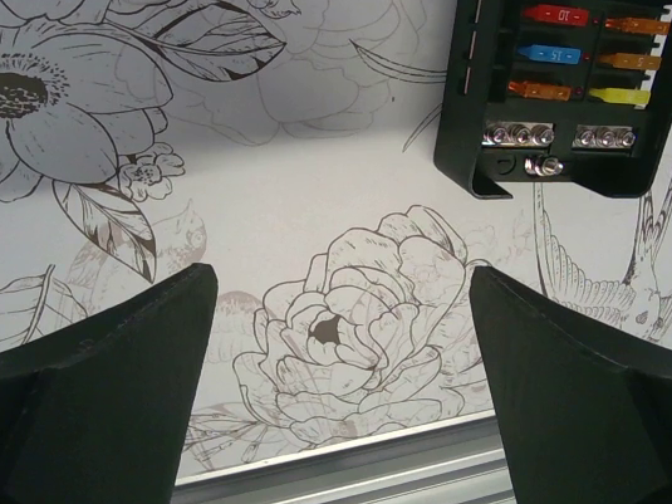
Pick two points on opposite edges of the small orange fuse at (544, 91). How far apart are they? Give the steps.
Physical span ≈ 2.2 cm
Edges: (508, 87), (570, 94)
Apparent span = √((570 - 508)² + (94 - 87)²) = 62 px
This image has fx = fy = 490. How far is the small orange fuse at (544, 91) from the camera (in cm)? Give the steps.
Depth = focal length · physical span / apparent span = 490 · 2.2 / 62 = 17.4 cm
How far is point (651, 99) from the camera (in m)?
0.197
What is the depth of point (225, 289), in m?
0.208
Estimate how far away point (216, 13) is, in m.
0.167
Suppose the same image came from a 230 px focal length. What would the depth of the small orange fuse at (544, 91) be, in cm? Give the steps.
Depth = focal length · physical span / apparent span = 230 · 2.2 / 62 = 8.2 cm
